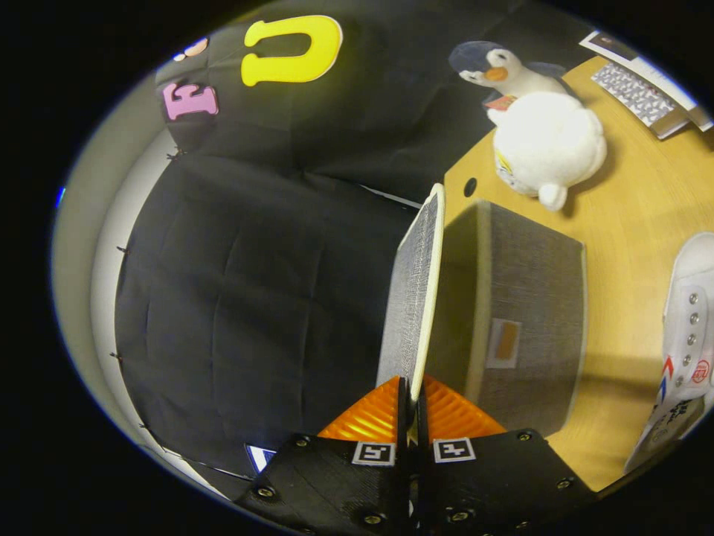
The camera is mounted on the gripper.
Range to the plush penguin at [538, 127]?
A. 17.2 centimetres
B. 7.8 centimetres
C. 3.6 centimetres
A

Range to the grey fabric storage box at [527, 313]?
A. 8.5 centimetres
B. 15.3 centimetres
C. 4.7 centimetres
B

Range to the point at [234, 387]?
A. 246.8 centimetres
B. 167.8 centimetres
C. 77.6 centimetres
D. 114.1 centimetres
C

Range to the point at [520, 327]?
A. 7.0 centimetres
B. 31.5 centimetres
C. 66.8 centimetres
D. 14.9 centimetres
D

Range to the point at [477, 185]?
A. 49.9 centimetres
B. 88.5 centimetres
A

